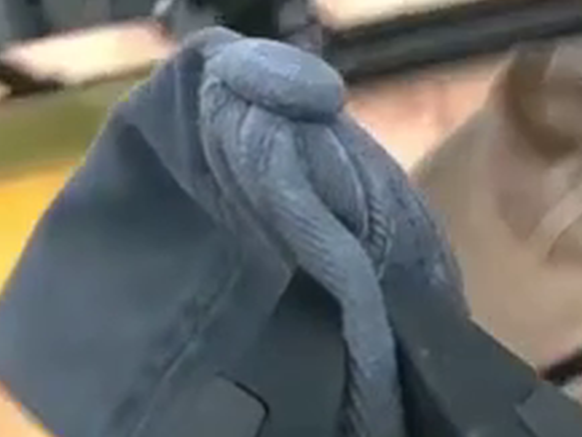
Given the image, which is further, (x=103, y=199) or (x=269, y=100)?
(x=103, y=199)

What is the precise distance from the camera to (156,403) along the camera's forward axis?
133 millimetres

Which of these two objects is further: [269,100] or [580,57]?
[580,57]

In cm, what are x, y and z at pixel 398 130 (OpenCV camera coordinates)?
(8.4, -7.0, 68.6)

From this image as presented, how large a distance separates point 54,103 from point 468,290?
35.2 cm

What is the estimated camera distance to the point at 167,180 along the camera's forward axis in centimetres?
13.0

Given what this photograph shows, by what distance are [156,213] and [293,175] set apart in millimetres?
35

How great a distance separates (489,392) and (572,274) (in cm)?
45.8

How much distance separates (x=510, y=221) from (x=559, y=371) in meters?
0.12

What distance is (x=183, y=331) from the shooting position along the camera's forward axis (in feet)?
0.43

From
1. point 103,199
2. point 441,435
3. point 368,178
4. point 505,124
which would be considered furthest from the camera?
point 505,124

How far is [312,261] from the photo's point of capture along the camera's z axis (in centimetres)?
9.7

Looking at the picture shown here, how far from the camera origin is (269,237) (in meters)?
0.10

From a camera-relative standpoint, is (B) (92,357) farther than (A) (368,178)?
Yes

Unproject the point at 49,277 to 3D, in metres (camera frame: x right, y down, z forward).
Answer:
(-0.040, 0.010, 0.144)

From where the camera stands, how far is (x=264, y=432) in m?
0.07

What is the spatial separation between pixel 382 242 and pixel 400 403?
0.073 feet

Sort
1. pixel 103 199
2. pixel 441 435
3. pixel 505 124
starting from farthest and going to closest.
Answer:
pixel 505 124 > pixel 103 199 > pixel 441 435

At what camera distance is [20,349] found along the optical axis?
0.481 feet

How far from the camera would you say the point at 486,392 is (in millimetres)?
73

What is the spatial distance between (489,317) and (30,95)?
394mm

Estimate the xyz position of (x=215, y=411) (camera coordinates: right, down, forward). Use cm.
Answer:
(-0.6, 1.5, 6.9)

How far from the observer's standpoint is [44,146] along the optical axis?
0.69 metres
